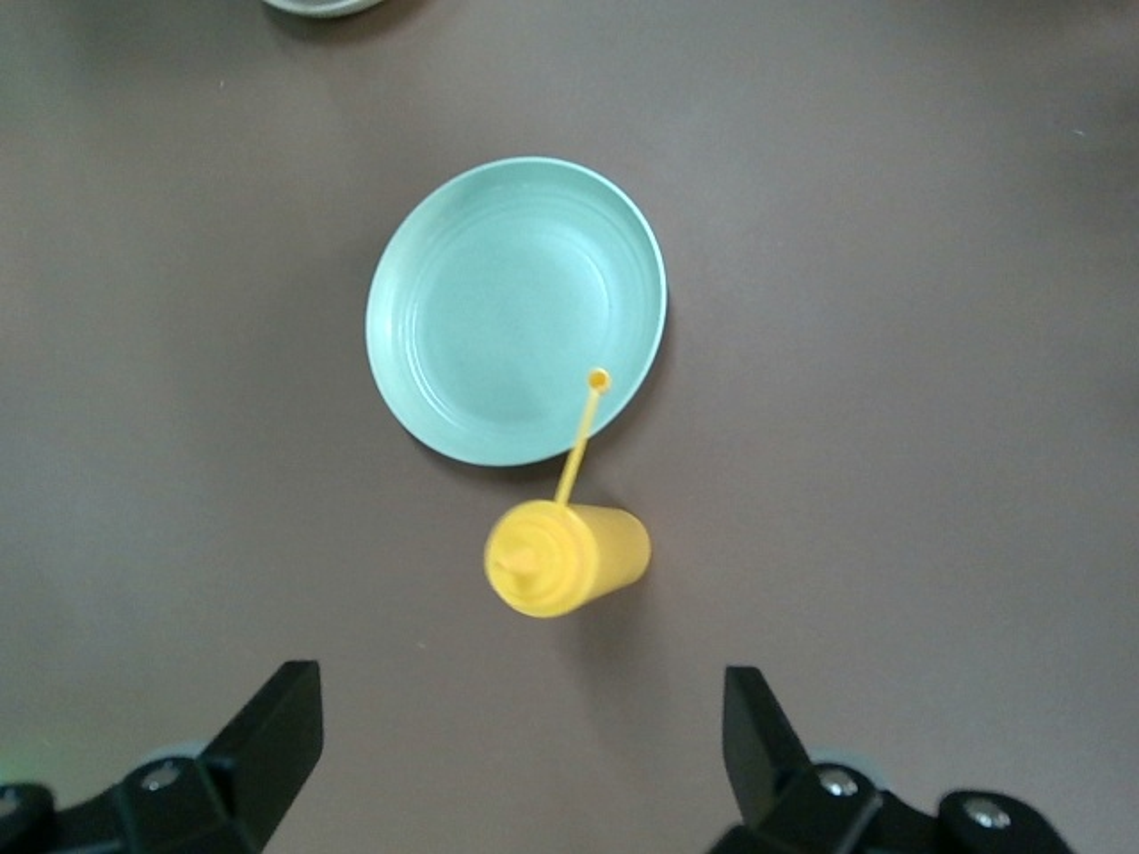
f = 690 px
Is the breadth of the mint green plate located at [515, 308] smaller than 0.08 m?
no
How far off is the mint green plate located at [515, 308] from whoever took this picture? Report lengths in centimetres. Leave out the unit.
44.9
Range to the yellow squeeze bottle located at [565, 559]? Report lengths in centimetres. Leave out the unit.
27.1
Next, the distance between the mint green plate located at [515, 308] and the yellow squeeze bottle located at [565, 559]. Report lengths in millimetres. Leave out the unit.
223
